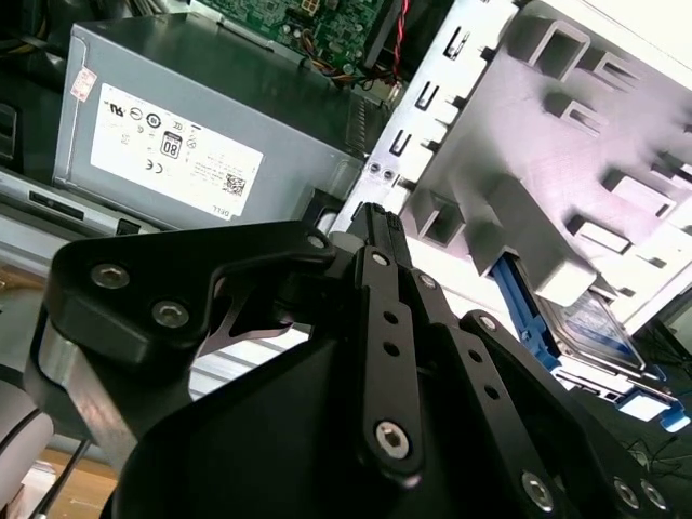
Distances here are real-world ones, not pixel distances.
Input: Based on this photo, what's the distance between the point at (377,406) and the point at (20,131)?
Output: approx 9.2 inches
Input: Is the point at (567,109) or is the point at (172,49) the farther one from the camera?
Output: The point at (567,109) sits farther back.
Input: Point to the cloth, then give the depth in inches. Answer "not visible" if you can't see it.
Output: not visible
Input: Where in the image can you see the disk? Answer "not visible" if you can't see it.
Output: (589,325)
